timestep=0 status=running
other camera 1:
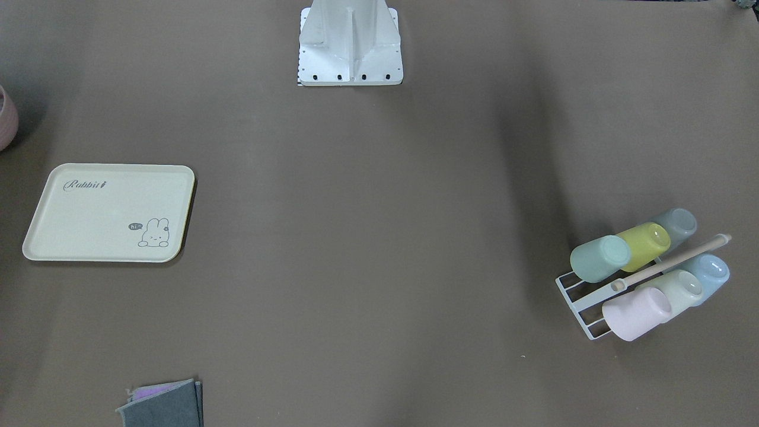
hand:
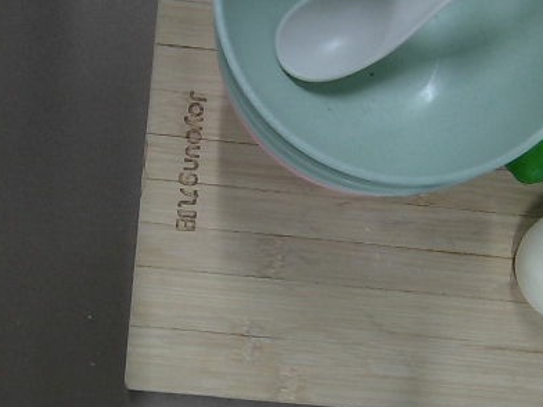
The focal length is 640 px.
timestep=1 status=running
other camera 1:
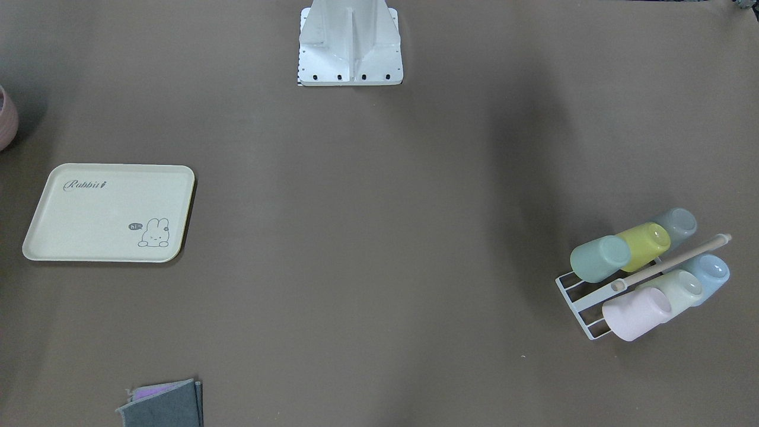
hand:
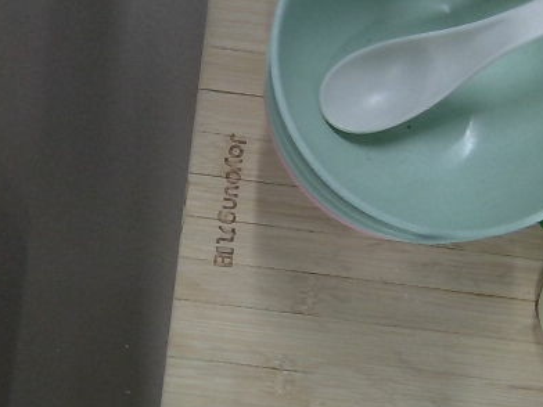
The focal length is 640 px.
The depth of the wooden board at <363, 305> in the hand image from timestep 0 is 12.9in.
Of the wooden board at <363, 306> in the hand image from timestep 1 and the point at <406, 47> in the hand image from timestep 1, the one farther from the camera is the wooden board at <363, 306> in the hand image from timestep 1.
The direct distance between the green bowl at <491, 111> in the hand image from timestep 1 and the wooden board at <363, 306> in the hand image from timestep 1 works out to 4.8in.
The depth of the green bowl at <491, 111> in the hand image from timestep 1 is 11.0in.
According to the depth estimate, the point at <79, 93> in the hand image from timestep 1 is 13.8in from the camera.
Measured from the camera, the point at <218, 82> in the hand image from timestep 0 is 12.6in away.
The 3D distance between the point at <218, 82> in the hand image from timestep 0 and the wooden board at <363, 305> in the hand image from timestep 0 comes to 5.3in.
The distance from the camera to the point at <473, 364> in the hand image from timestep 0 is 13.1in.
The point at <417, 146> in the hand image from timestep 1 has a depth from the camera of 11.1in.
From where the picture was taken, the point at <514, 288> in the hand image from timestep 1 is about 13.6in away.
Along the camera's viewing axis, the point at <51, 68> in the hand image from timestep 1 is 13.7in out.
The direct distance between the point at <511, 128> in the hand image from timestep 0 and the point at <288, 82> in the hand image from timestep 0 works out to 3.4in.
